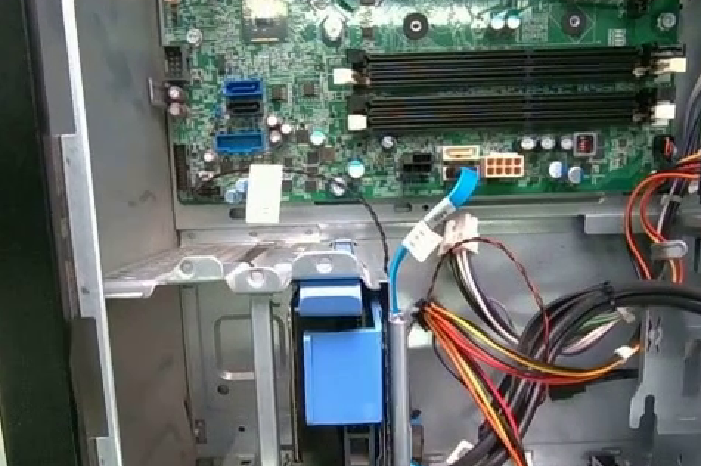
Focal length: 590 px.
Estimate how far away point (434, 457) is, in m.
0.322
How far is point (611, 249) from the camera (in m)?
0.305
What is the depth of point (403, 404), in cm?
17.1
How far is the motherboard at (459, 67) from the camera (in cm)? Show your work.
Physical span ≈ 23.4 cm
Edges: (167, 67), (681, 67)
Span in pixels = 681 − 167 = 514 px
Depth = focal length × physical span ÷ span in pixels = 590 × 23.4 ÷ 514 = 26.9 cm
